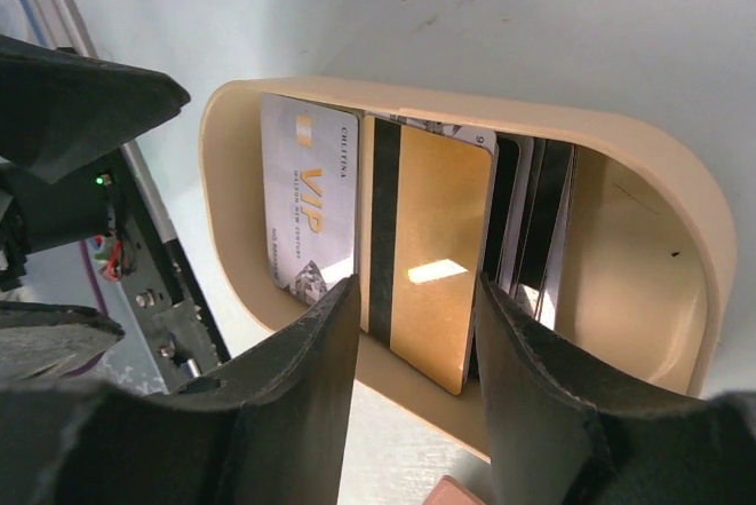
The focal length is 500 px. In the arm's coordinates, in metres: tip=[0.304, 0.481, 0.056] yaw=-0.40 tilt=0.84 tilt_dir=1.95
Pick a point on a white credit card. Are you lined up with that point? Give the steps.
White credit card: pixel (311, 133)
Going straight down, the gripper lands at: (443, 271)
Gap right in the image ≈ -0.056 m
Gap up in the image ≈ 0.040 m
Image right, in the arm's axes = (cos(yaw), sin(yaw)) = (cos(-0.40), sin(-0.40)) = (0.921, -0.389)
Image up, in the arm's axes = (-sin(yaw), cos(yaw)) = (0.389, 0.921)
Move = gap right × image right + gap up × image up = -0.056 × (0.921, -0.389) + 0.040 × (0.389, 0.921) = (-0.036, 0.059) m
Goal = tip + move = (0.304, 0.481) + (-0.036, 0.059) = (0.268, 0.540) m
Length of the move = √((-0.036)² + 0.059²) = 0.069 m
Lined up (within 0.02 m)? 0.069 ≥ 0.02, so no
